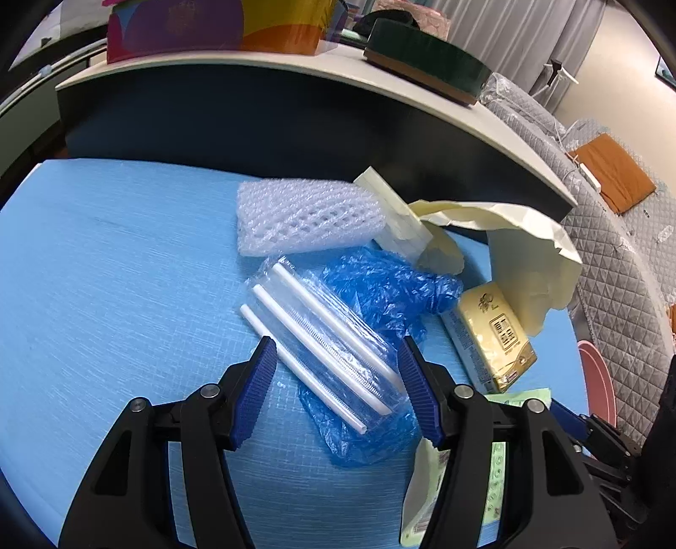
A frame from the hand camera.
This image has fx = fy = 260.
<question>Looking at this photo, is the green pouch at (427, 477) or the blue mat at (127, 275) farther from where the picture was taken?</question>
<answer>The blue mat</answer>
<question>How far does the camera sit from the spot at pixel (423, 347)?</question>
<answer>0.156 m</answer>
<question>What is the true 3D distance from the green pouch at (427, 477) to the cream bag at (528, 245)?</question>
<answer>0.153 m</answer>
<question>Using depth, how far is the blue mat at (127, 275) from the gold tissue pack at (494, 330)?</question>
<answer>0.240 m</answer>
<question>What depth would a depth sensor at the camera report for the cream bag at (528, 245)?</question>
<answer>0.138 m</answer>
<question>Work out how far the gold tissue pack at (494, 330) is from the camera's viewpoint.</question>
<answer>0.147 m</answer>
